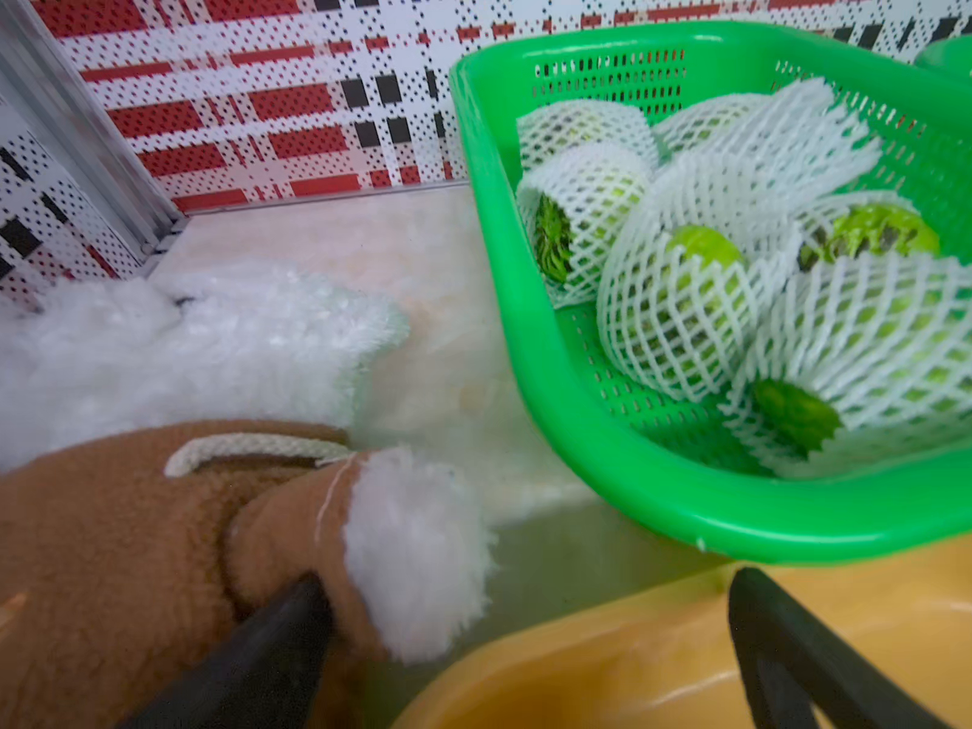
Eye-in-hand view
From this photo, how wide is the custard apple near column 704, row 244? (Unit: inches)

2.6

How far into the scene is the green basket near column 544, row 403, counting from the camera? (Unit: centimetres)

10.2

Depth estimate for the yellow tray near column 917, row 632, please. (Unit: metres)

0.145

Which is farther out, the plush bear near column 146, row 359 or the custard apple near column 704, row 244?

custard apple

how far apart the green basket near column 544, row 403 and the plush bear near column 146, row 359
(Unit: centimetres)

12.8

